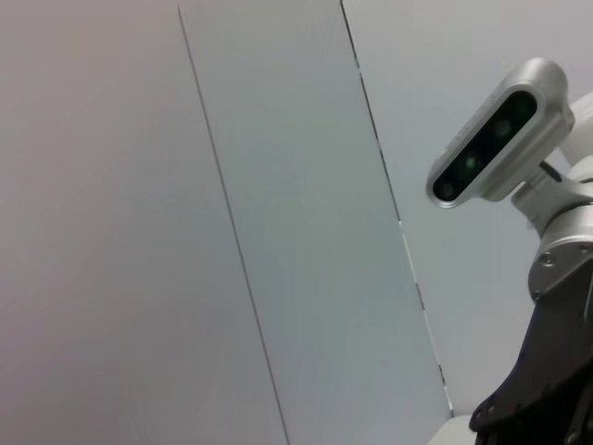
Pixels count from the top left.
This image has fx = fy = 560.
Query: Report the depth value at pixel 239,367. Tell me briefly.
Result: Seen from the camera, pixel 239,367 lies at a depth of 56.1 centimetres.
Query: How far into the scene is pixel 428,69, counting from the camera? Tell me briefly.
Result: Pixel 428,69 appears at a camera distance of 81.0 centimetres.
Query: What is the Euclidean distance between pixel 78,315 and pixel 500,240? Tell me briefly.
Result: distance from pixel 78,315 to pixel 500,240 is roughly 62.3 centimetres
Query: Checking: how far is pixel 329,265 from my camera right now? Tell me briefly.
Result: The camera sees pixel 329,265 at a depth of 72.5 centimetres.
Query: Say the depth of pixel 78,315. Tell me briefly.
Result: The estimated depth of pixel 78,315 from the camera is 43.2 centimetres.
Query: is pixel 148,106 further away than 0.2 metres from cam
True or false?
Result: true
